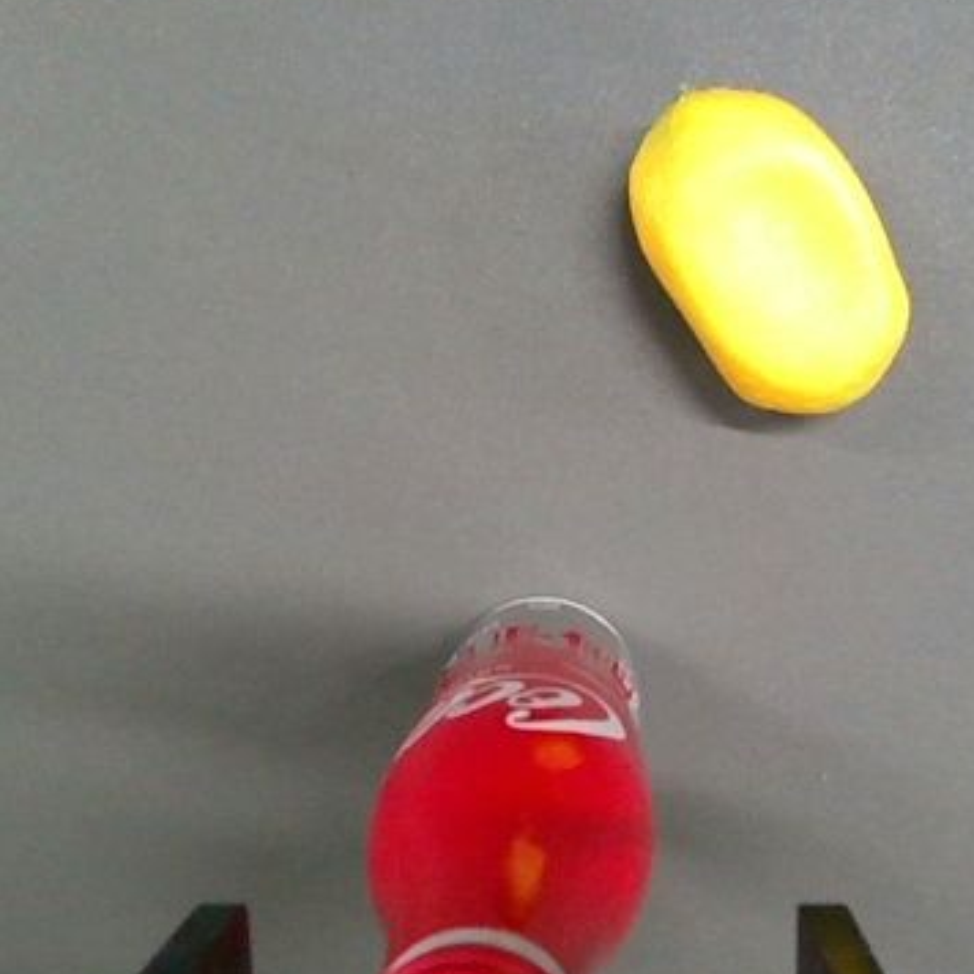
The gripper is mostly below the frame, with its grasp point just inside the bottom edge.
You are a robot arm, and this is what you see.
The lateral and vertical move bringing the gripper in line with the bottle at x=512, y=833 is 0.1 centimeters to the right and 1.9 centimeters up.
